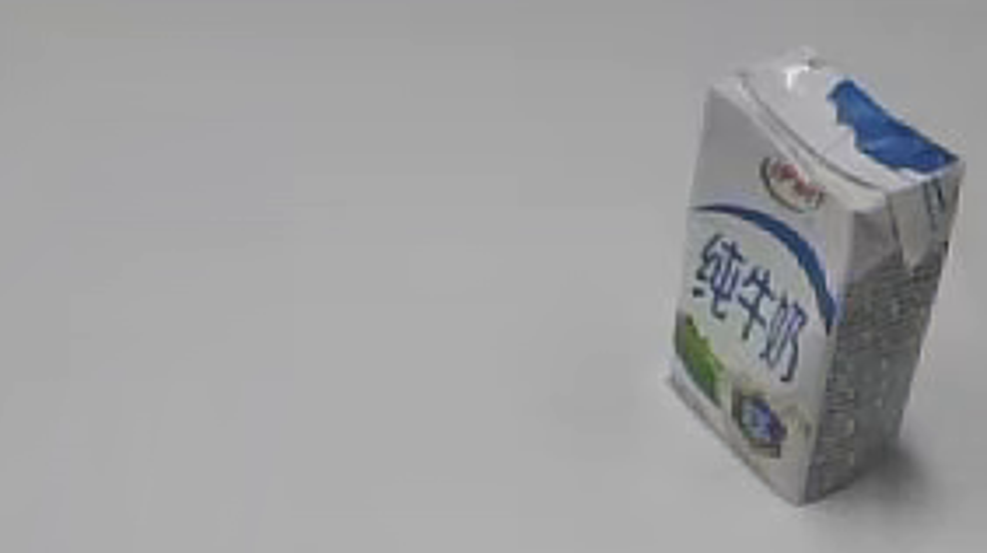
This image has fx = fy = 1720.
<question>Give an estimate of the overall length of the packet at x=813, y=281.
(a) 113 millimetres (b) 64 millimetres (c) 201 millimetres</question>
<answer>a</answer>
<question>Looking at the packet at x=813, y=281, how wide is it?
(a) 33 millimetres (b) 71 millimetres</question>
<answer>b</answer>
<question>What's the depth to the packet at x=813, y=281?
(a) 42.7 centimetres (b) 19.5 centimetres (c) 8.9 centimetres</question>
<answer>a</answer>
